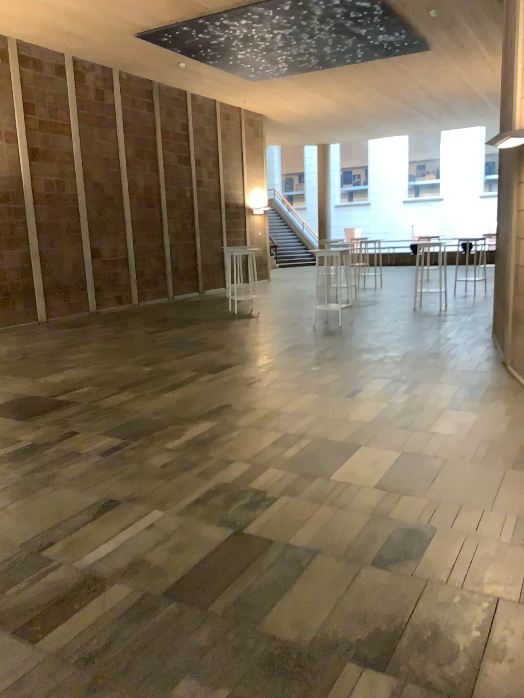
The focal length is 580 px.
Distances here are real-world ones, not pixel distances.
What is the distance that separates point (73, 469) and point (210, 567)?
152cm

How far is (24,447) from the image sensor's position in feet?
13.6

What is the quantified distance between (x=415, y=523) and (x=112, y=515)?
5.25ft

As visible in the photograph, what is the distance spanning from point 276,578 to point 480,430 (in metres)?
2.28

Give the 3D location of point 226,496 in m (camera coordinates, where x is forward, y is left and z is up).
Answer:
(3.33, 0.21, -0.86)

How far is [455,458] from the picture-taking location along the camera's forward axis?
3.74m

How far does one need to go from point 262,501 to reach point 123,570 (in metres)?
0.90

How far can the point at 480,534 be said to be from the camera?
2.82 metres

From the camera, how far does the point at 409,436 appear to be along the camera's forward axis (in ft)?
13.6

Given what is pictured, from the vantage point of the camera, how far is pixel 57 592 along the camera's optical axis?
2.48 m

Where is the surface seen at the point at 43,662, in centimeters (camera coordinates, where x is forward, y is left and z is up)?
(209, 79, -114)

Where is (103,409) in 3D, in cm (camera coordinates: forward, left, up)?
(492, 135, -53)

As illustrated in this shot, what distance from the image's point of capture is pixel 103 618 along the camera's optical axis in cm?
229

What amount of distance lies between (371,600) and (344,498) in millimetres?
903

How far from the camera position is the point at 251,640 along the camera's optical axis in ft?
7.04

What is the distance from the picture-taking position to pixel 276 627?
2.21 metres

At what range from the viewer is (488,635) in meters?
2.13
